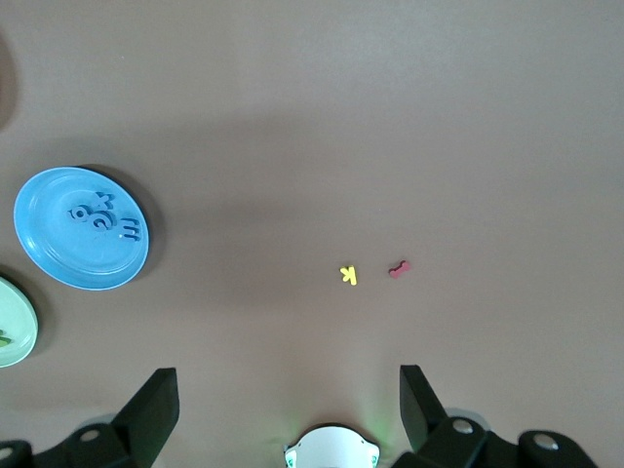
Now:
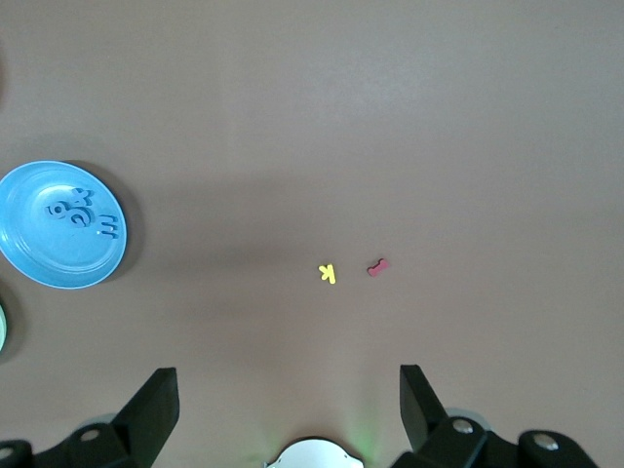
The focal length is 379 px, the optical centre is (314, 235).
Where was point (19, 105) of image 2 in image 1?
[35, 109]
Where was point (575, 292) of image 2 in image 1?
[599, 293]
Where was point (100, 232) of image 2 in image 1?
[123, 235]
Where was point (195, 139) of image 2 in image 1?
[215, 143]
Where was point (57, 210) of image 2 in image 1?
[78, 214]
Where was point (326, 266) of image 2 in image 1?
[347, 268]
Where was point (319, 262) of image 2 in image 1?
[340, 264]
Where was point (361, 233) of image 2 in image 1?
[383, 236]
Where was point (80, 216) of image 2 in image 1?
[102, 221]
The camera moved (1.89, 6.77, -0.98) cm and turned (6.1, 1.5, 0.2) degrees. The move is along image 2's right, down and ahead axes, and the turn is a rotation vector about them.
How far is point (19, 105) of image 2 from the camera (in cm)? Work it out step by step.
Match in image 1: (35, 109)
Lens distortion: small
Corrected for the turn = (35, 109) rotated by (-6.1, -1.5, -0.2) degrees = (27, 151)
Shift in y = 151 - 105 = 46 px
Pixels from centre = 151 - 235 = -84 px
Depth = (focal length · move down - pixels from centre · move ahead) / shift = (379 · 6.77 - (-84) · (-0.98)) / 46 = (2565.83 - 82.32) / 46 = 2483.51 / 46 = 54.0 cm
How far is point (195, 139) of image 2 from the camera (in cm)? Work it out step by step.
Match in image 1: (215, 143)
Lens distortion: small
Corrected for the turn = (215, 143) rotated by (-6.1, -1.5, -0.2) degrees = (206, 185)
Shift in y = 185 - 139 = 46 px
Pixels from centre = 185 - 235 = -50 px
Depth = (focal length · move down - pixels from centre · move ahead) / shift = (379 · 6.77 - (-50) · (-0.98)) / 46 = (2565.83 - 49) / 46 = 2516.83 / 46 = 54.7 cm
